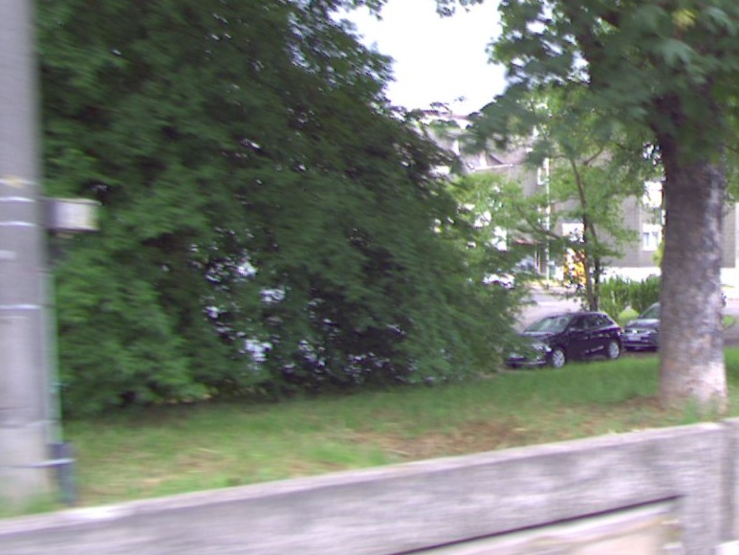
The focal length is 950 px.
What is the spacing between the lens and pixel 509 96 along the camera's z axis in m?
5.72

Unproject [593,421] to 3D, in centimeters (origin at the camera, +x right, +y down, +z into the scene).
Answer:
(168, 105, 700)

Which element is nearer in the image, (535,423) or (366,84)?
(535,423)

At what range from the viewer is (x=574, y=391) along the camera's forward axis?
27.3ft

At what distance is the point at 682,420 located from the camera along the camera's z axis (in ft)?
21.9

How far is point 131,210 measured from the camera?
8981 mm

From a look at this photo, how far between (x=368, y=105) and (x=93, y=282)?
585cm

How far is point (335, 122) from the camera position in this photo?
10.4m

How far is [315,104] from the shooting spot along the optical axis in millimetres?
11541

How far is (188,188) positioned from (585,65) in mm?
3212

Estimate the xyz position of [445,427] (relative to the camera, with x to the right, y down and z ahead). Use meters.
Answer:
(0.58, 1.09, 7.21)

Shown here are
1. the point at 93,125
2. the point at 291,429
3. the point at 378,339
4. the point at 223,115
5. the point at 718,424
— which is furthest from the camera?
the point at 378,339

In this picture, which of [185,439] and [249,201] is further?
[249,201]

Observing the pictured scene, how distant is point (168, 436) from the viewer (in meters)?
6.72

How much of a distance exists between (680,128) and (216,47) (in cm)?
399

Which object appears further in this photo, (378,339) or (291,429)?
(378,339)

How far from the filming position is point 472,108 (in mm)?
5707

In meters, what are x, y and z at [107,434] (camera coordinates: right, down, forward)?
(-1.76, 1.06, 7.14)

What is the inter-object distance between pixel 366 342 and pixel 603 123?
625cm

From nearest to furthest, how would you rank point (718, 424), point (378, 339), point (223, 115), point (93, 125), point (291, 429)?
point (718, 424), point (291, 429), point (93, 125), point (223, 115), point (378, 339)

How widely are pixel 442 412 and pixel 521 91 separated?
2.77 meters

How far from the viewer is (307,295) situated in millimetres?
10740

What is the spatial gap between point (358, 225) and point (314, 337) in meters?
1.67
